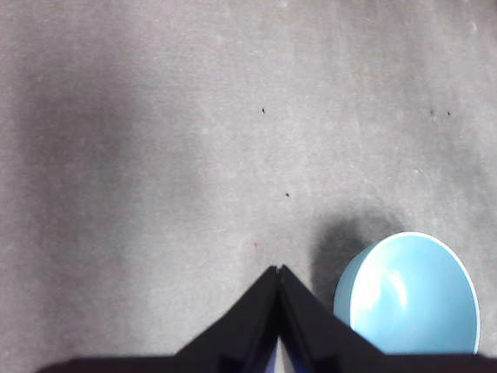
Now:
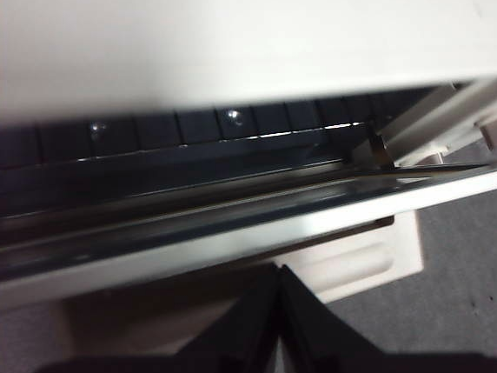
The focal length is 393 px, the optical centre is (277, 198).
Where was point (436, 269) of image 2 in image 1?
[399, 75]
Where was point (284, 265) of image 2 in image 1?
on the gripper
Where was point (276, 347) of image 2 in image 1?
on the gripper
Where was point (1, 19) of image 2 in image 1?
out of view
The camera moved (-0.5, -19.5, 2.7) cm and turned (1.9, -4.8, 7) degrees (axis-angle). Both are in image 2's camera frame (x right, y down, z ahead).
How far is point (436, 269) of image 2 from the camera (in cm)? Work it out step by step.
Same point in image 1: (399, 75)
Lens distortion: small
Corrected for the turn = (399, 75) rotated by (-1.9, 4.8, -7) degrees = (419, 70)
Parallax in y = 70 - 269 = -199 px
Pixels from centre = 70 - 198 = -128 px
Depth = (focal length × move down - pixels from centre × move ahead) / parallax = (393 × (-19.5) - (-128) × 2.7) / (-199) = (-7663.5 - (-345.6)) / (-199) = -7317.9 / (-199) = 36.8 cm
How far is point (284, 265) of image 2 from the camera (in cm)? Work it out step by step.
Same point in image 1: it moves with the camera, so can't triangulate
Estimated depth ≈ 13.4 cm
